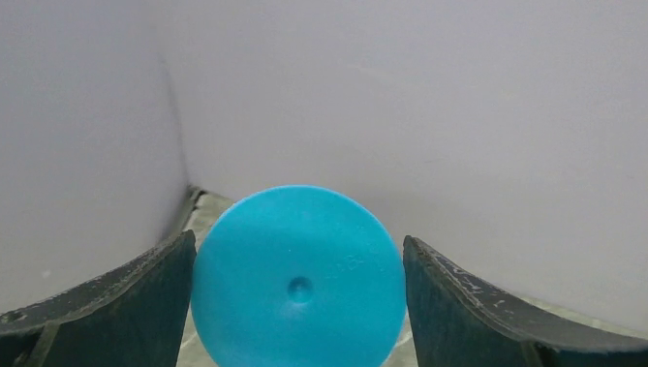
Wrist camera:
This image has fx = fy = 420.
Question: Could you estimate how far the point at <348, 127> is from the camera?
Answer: From the viewpoint of this photo, the point at <348, 127> is 18.2in away.

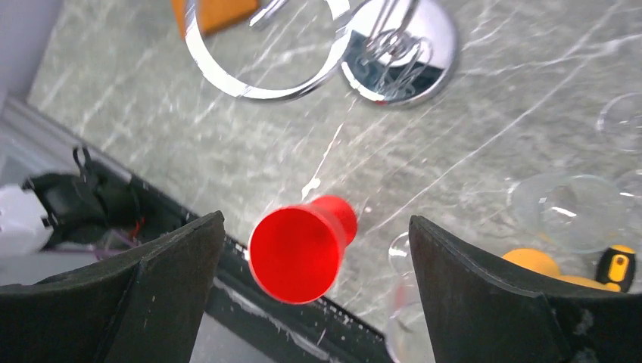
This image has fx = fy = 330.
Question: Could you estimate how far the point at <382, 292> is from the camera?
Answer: From the viewpoint of this photo, the point at <382, 292> is 17.0in away.

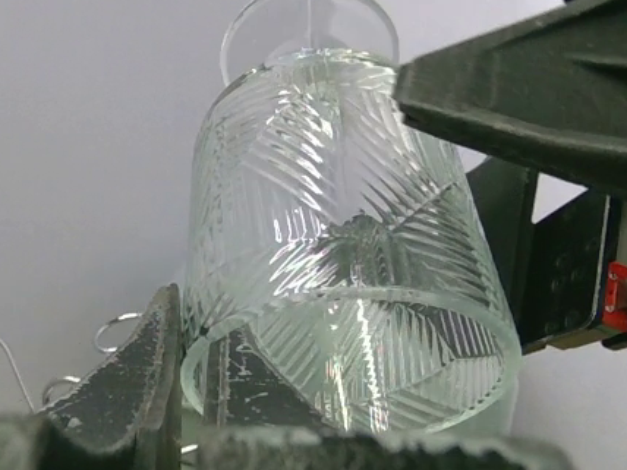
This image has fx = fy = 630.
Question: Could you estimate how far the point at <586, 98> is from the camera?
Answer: From the viewpoint of this photo, the point at <586, 98> is 5.0in away.

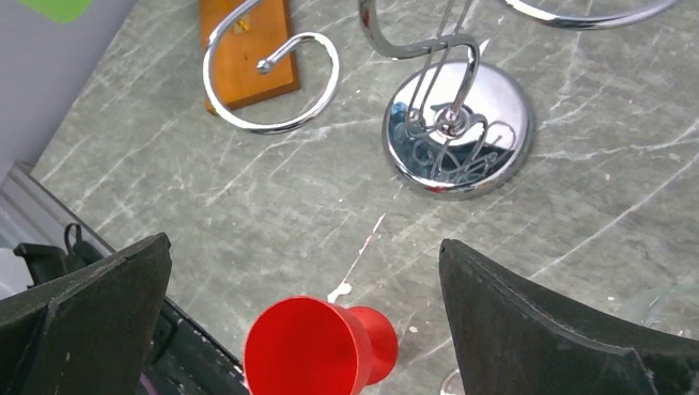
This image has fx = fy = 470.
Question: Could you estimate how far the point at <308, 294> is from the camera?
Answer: From the viewpoint of this photo, the point at <308, 294> is 19.4in away.

